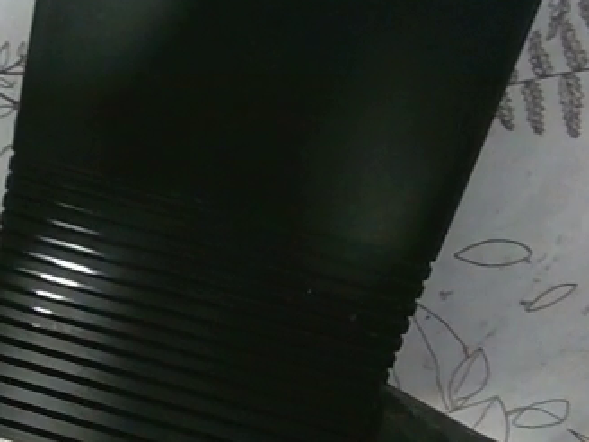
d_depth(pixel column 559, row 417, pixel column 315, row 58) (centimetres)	4.7
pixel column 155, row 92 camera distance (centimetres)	11.1
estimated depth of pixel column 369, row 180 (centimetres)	11.7
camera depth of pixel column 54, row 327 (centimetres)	11.9
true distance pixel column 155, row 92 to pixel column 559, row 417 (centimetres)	10.1
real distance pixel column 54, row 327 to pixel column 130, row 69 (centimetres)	4.2
